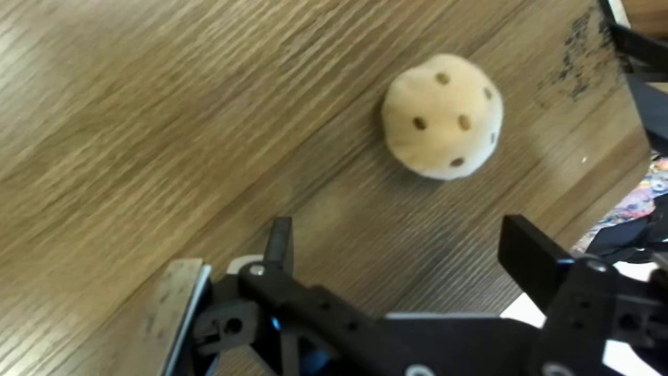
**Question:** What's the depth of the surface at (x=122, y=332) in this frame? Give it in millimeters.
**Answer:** 163

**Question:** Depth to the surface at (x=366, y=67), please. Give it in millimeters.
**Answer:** 164

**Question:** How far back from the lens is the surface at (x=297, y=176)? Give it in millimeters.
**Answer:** 168

